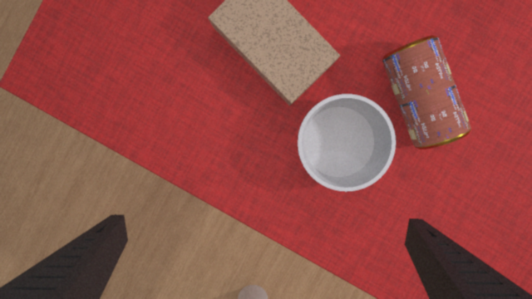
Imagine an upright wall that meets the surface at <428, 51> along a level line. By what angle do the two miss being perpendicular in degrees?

11

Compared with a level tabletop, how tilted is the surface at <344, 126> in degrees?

0

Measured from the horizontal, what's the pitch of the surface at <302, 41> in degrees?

0

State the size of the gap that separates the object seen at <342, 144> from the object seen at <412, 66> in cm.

2.5

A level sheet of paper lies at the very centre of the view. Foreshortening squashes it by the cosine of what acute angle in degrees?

2

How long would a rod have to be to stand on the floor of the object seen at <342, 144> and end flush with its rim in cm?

5.3

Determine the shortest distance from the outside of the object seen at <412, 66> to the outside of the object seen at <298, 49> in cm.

5.3

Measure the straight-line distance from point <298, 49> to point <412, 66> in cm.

13.0

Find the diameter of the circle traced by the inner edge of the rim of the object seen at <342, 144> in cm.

10.3

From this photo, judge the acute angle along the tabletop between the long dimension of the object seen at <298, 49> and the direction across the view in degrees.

46

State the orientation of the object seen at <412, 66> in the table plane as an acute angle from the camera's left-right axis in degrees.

69

